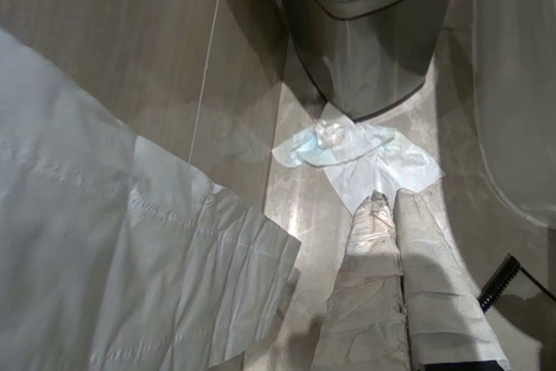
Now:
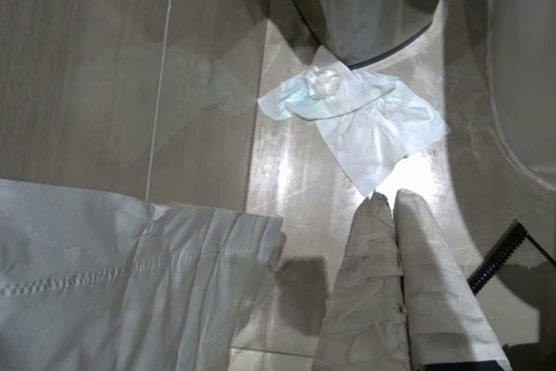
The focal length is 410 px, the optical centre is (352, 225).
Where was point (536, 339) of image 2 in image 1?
[536, 369]
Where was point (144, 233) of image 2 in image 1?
[206, 202]
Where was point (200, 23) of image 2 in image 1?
[229, 81]
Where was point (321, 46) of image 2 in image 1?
[328, 103]
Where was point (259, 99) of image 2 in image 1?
[273, 150]
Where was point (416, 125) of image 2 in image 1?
[414, 170]
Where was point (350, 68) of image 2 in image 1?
[354, 121]
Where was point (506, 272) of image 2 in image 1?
[503, 303]
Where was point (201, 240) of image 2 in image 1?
[238, 228]
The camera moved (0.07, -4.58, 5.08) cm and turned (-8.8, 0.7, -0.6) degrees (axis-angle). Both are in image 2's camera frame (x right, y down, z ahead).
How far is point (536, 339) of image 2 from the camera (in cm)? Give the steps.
Same point in image 1: (536, 369)
Lens distortion: small
With the camera's turn undone = (536, 369) rotated by (8.8, -0.7, 0.6) degrees = (522, 303)
Shift in y = 303 - 339 = -36 px
Pixels from centre = 303 - 225 = 78 px
Depth = (focal length × move down - pixels from centre × move ahead) / shift = (410 × (-4.58) - 78 × 5.08) / (-36) = (-1877.8 - 396.24) / (-36) = -2274.04 / (-36) = 63.2 cm
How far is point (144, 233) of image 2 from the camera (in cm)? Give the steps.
Same point in image 1: (206, 202)
Lens distortion: small
With the camera's turn undone = (206, 202) rotated by (8.8, -0.7, 0.6) degrees = (198, 136)
Shift in y = 136 - 233 = -97 px
Pixels from centre = 136 - 225 = -89 px
Depth = (focal length × move down - pixels from centre × move ahead) / shift = (410 × (-4.58) - (-89) × 5.08) / (-97) = (-1877.8 - (-452.12)) / (-97) = -1425.68 / (-97) = 14.7 cm
